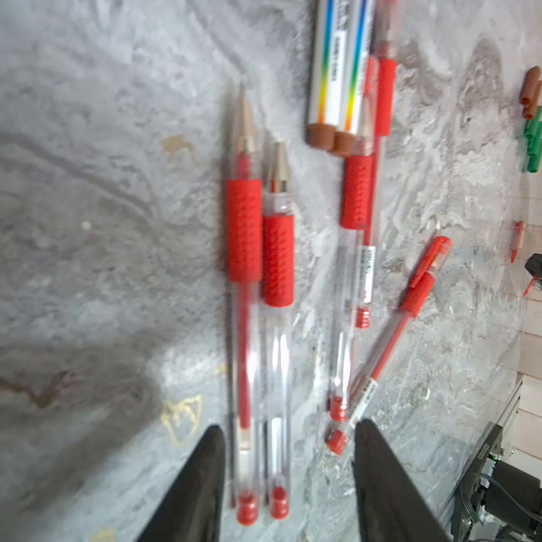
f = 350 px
**Question:** distance left right from fingers to the brown cap near (318, 132)? Round it.
**Answer:** right: 1 centimetre

**Question:** How far does the hand have to reach forward to get level with the slanted red pen near (280, 256)? Round it.
**Answer:** 4 centimetres

**Question:** Quick one: fingertip distance to the red cap near (280, 497)? Round it.
**Answer:** 6 centimetres

